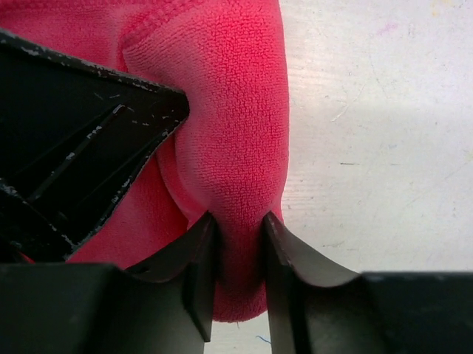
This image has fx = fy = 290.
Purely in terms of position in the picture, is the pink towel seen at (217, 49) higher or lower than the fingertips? Higher.
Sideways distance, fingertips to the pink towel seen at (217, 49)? Left 0.008 m.
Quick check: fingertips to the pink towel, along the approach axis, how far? 0.031 m.
